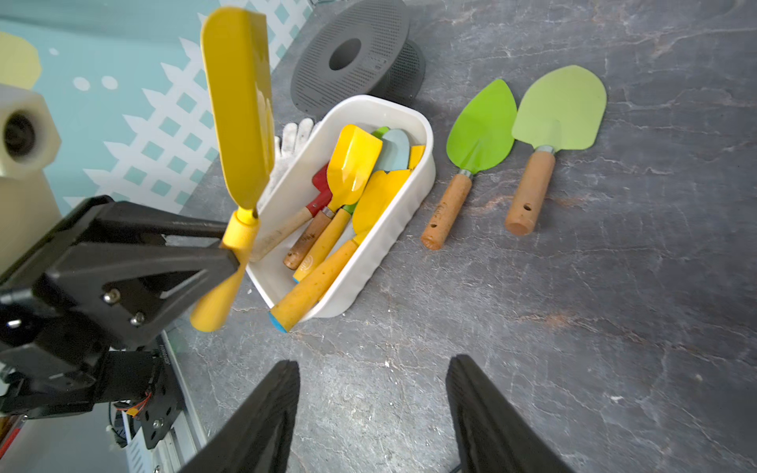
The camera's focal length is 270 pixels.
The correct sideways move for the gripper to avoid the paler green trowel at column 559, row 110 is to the left.
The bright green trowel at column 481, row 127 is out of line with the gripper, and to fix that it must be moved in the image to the left.
